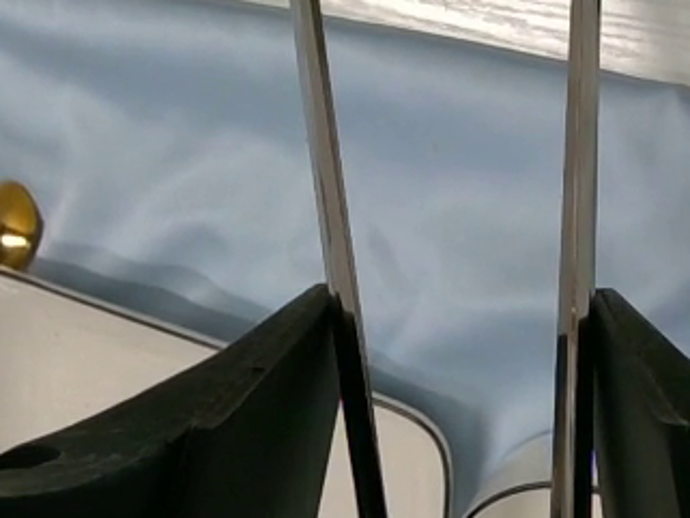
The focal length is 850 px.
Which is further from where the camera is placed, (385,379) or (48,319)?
(48,319)

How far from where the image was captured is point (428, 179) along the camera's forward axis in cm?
30.9

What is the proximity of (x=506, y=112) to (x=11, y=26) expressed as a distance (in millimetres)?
230

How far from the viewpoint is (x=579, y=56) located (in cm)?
26.9

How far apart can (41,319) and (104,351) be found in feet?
0.117

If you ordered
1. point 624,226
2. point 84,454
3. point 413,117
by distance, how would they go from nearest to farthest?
1. point 84,454
2. point 624,226
3. point 413,117

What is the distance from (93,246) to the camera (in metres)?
0.411

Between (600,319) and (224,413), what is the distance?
6.0 centimetres

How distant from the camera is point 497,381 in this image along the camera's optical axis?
0.313 metres

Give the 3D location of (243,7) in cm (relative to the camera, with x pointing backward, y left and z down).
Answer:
(-33.4, 3.9, -9.8)

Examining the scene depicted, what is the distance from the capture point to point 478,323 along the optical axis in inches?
12.25

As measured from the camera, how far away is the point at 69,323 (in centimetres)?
41.7

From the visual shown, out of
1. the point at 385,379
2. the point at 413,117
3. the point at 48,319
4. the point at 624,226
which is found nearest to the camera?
the point at 624,226

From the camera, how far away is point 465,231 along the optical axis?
305 millimetres

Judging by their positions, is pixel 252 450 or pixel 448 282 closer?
pixel 252 450

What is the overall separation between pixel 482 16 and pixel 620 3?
0.162 feet

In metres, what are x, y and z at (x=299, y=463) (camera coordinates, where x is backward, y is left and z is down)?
(-0.121, 0.006, 0.028)

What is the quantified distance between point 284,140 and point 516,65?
102 mm

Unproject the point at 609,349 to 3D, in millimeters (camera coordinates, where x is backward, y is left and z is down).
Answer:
(-114, -37, 13)

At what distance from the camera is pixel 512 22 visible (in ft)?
0.934

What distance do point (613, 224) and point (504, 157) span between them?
4.6 centimetres

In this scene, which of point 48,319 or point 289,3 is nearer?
point 289,3

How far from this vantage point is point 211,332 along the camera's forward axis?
384mm
